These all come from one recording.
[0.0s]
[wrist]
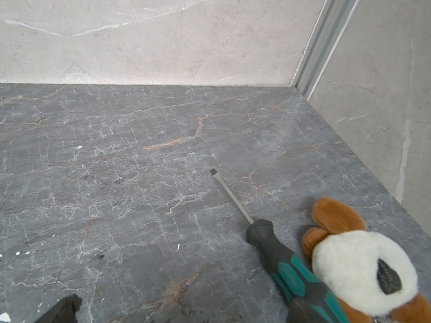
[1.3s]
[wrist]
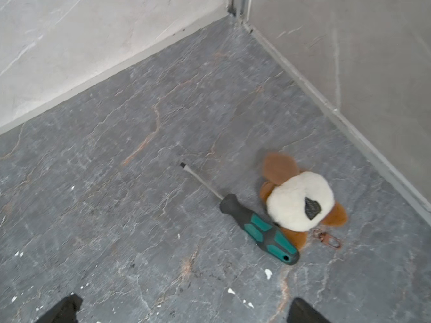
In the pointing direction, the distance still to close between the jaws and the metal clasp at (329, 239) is 14.3 cm.
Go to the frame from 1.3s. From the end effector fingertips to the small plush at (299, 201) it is 19.5 cm.
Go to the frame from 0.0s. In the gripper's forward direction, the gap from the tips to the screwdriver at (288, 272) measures 5.9 cm.
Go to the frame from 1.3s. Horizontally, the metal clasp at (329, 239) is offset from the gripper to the right.
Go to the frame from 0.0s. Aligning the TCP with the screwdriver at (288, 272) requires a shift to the right.
